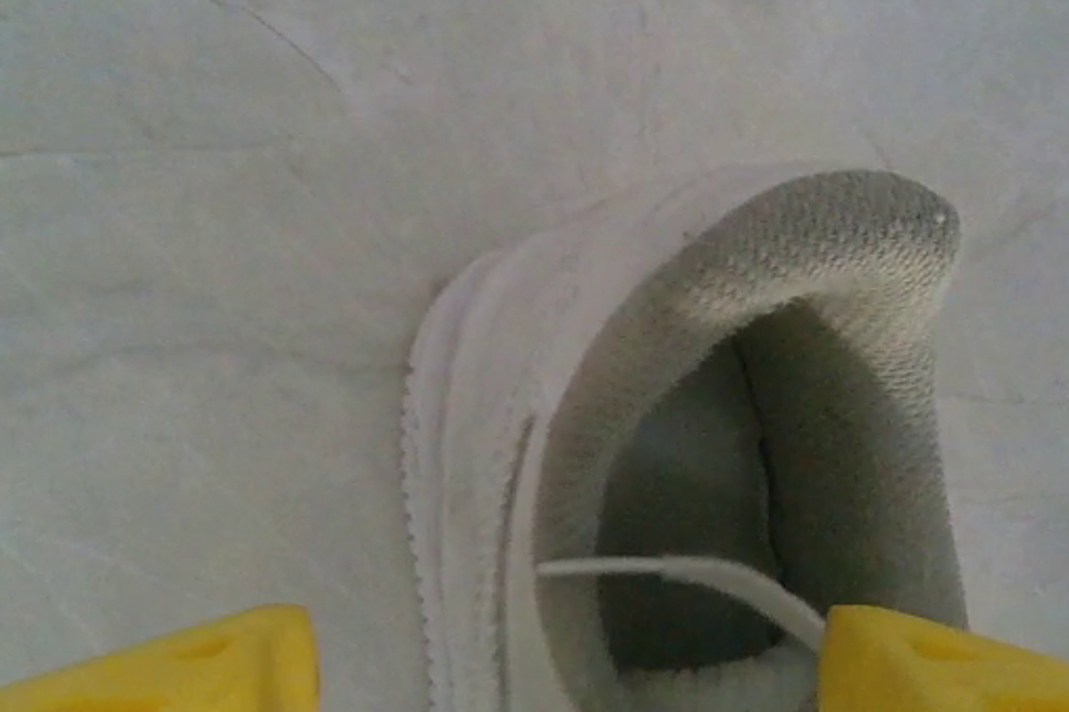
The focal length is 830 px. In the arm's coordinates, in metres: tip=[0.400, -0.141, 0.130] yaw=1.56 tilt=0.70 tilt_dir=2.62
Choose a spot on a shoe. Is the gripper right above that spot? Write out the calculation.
Shoe: at (563, 473)
Where the gripper would land: (393, 552)
Offset right in the image ≈ 0.007 m
Offset up in the image ≈ 0.019 m
Image right, in the arm's axes = (cos(yaw), sin(yaw)) = (cos(1.56), sin(1.56)) = (0.011, 1.000)
Image up, in the arm's axes = (-sin(yaw), cos(yaw)) = (-1.000, 0.011)
Move = offset right × image right + offset up × image up = 0.007 × (0.011, 1.000) + 0.019 × (-1.000, 0.011) = (-0.019, 0.007) m
Goal = tip + move = (0.400, -0.141) + (-0.019, 0.007) = (0.381, -0.134) m
Distance to move = √((-0.019)² + 0.007²) = 0.02025 m
Lined up (within 0.02 m)? 0.02025 ≥ 0.02, so no
